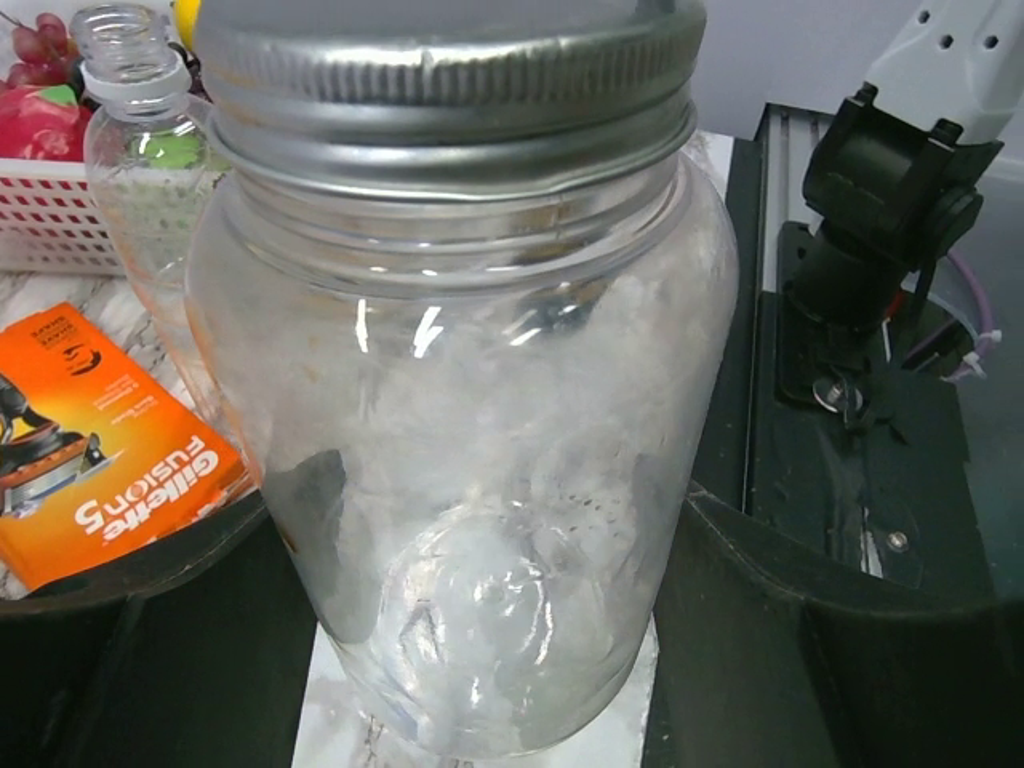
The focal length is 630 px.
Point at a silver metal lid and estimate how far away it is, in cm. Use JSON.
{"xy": [432, 100], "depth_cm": 5.0}
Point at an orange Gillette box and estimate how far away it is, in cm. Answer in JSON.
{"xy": [112, 464], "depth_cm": 30.6}
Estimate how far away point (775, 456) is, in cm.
36.7
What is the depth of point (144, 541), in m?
0.280
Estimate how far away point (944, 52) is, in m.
0.298
